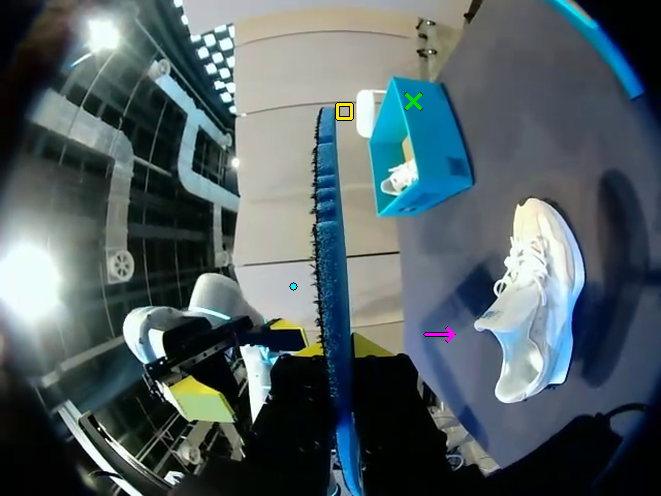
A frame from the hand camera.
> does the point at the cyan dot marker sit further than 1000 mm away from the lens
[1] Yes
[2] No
1
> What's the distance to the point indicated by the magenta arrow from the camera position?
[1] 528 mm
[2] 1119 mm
1
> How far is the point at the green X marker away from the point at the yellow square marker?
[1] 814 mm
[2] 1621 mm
2
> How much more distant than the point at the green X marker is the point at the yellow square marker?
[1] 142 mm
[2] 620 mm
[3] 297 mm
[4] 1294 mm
4
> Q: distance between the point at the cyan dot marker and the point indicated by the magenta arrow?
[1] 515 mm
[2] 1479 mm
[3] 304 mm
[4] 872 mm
2
